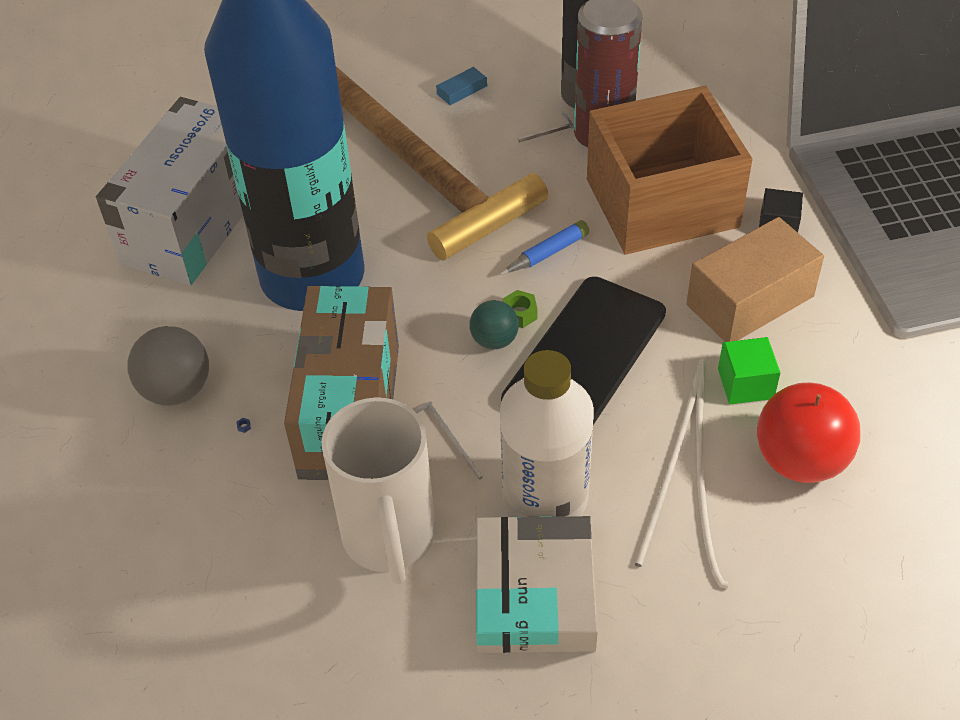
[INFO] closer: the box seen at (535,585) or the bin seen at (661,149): The box
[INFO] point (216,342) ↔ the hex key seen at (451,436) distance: 21 cm
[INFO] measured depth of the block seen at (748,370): 96 cm
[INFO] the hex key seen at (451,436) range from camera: 97 cm
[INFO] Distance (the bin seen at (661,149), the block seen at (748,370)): 26 cm
